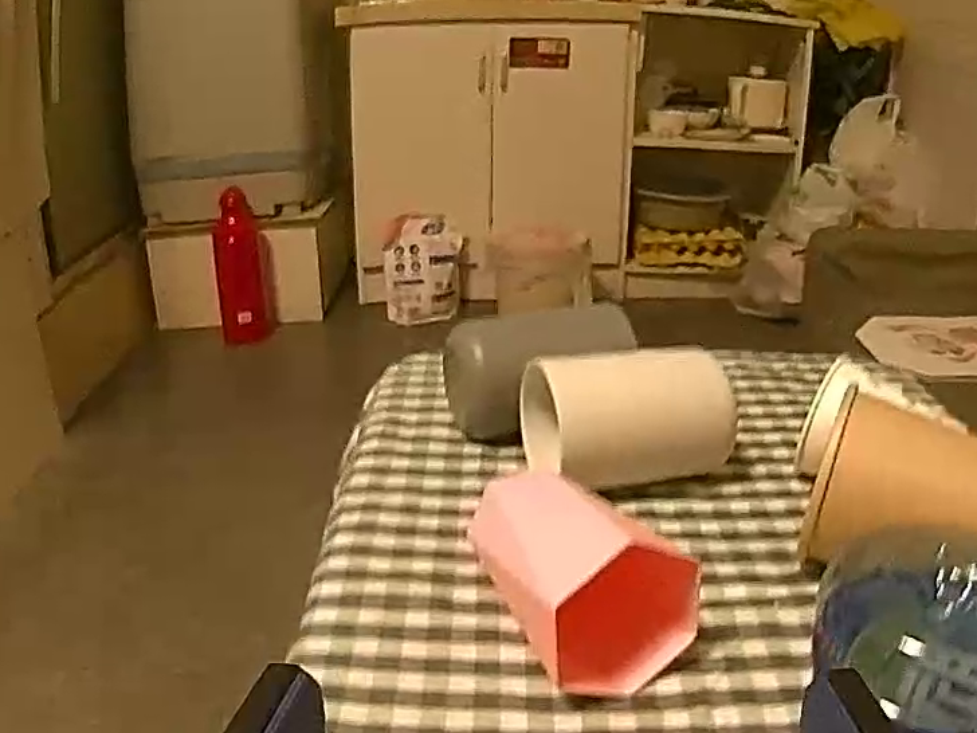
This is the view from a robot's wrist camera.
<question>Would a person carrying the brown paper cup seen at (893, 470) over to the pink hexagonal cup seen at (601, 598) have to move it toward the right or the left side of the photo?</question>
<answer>Left</answer>
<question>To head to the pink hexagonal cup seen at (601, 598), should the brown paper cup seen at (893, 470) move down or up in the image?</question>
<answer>Down</answer>
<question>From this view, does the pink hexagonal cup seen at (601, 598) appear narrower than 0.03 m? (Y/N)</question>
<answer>N</answer>
